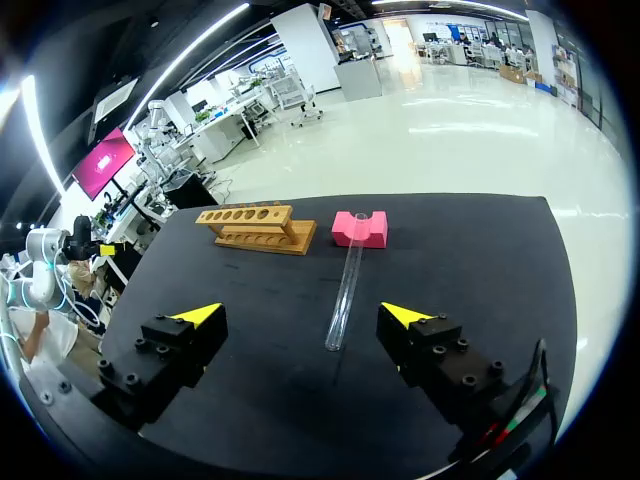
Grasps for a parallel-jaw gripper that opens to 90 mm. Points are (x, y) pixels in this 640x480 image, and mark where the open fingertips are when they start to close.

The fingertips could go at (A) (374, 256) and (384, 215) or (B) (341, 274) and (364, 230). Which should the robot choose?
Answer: A

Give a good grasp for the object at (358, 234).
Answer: [[347, 254], [359, 215]]

